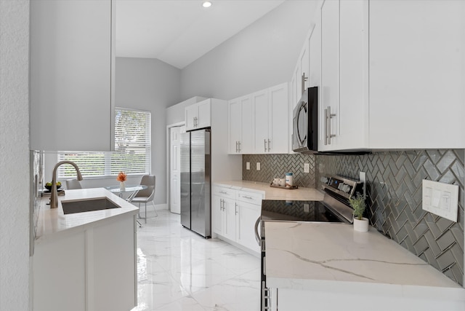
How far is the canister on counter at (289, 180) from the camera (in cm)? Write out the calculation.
Opposite edges: (289, 172), (289, 186)
Actual size ≈ 18.0 cm
Apparent size = 186 - 172 = 14 px
Focal length ≈ 260 px
Distance = focal length · actual size / apparent size = 260 · 18.0 / 14 = 334.3 cm
